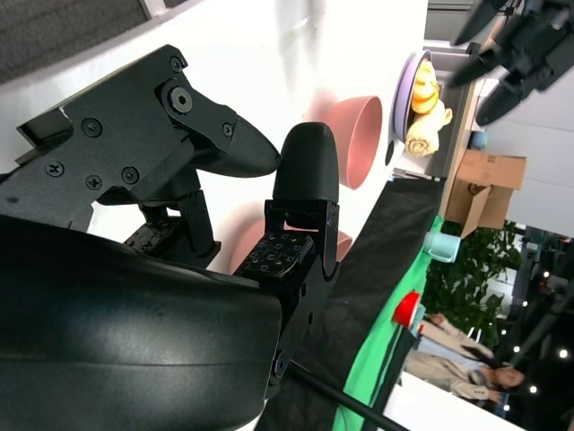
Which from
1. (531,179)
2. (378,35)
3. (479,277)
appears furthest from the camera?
(479,277)

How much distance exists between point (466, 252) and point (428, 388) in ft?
7.018

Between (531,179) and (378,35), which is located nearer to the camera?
(378,35)

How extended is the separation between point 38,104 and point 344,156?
289 mm

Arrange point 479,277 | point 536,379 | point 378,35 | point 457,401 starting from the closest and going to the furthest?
1. point 378,35
2. point 457,401
3. point 479,277
4. point 536,379

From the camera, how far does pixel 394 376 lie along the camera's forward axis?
4.107 ft

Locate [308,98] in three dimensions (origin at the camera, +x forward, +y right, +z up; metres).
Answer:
(0.408, 0.021, 0.138)

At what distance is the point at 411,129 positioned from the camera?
692mm

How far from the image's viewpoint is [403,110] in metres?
0.653

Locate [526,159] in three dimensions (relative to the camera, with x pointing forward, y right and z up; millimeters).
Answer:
(1853, 1252, 311)

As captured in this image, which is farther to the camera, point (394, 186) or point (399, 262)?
point (394, 186)

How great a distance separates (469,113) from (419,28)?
1.191 meters

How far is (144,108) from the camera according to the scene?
8.0cm

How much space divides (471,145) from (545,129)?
0.358 meters

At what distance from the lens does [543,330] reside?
4.857m

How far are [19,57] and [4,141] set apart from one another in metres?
0.759

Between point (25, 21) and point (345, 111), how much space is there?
2.375ft

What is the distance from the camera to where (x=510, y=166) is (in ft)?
6.014

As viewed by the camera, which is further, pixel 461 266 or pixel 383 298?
pixel 461 266

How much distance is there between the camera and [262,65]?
0.318 meters

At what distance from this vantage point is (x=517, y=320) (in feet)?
16.652

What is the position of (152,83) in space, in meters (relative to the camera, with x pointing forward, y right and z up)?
(0.082, -0.032, 0.031)

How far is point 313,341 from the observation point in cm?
85.4
